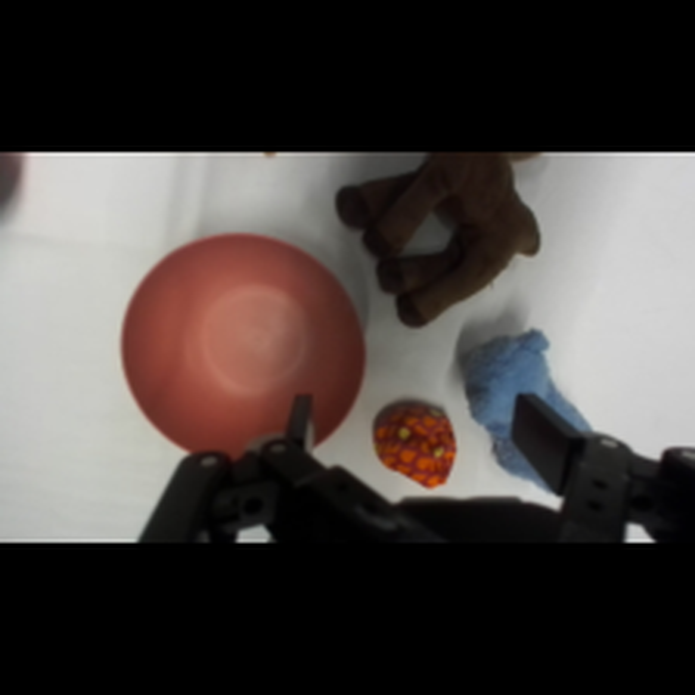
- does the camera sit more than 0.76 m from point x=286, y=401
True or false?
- false
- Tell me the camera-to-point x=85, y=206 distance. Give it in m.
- 0.302 m
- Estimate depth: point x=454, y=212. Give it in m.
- 0.280 m
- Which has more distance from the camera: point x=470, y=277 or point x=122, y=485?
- point x=122, y=485
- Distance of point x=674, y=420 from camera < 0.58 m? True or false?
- true
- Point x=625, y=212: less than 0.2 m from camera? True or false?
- false
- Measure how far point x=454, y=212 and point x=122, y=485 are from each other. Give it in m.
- 0.389 m
